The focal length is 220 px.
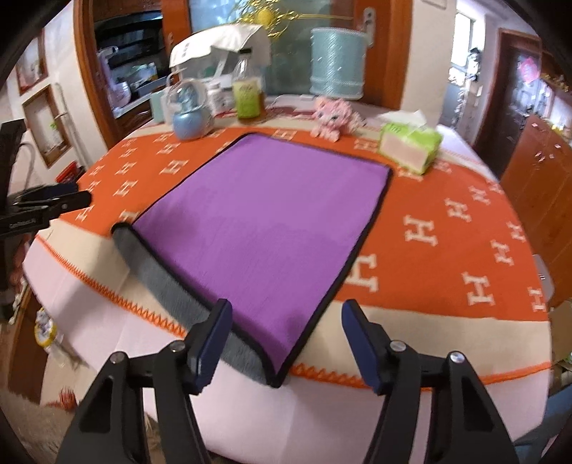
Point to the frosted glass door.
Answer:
(286,54)

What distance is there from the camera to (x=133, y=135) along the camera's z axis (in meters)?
0.55

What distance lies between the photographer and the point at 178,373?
6.1 centimetres

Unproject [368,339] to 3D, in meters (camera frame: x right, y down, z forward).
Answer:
(0.033, 0.039, 0.080)

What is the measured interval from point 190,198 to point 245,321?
0.20 metres

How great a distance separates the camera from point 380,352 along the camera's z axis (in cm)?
7.2

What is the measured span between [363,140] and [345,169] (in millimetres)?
149

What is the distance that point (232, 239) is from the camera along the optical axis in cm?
24.6

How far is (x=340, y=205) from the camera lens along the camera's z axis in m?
0.27

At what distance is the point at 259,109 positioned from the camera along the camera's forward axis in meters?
0.43

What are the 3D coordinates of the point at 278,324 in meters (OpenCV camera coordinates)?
(-0.007, 0.071, 0.186)

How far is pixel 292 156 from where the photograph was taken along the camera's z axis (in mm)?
347

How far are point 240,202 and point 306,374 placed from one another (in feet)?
0.72

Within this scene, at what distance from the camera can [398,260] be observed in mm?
226

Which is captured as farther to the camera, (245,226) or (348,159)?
(348,159)

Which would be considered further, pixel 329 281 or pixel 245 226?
pixel 245 226

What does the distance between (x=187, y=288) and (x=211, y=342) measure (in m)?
0.12

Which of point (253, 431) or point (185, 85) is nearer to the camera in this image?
point (253, 431)
